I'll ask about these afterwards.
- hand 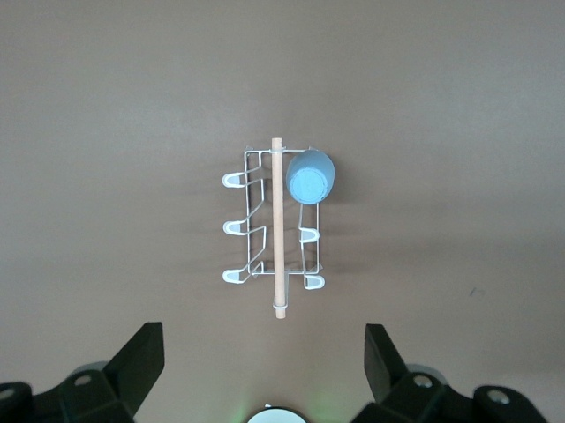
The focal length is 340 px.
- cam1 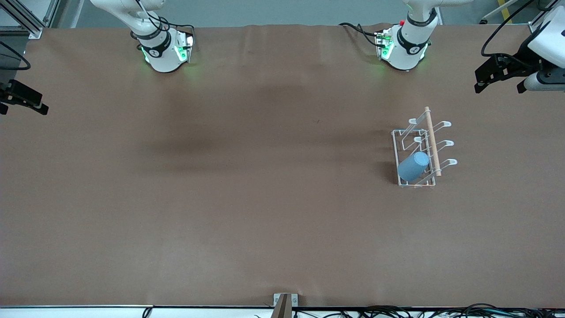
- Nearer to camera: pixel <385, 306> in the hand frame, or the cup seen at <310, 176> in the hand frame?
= cup seen at <310, 176> in the hand frame
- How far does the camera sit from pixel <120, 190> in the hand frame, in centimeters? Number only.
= 63.9
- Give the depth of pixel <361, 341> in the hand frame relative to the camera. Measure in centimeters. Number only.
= 67.4
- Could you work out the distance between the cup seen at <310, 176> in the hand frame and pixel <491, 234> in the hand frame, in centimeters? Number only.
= 39.7
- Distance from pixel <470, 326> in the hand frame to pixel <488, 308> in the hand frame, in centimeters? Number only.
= 5.0
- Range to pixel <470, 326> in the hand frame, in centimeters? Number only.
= 66.2
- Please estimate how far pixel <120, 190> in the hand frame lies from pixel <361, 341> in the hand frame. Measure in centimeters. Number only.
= 54.8
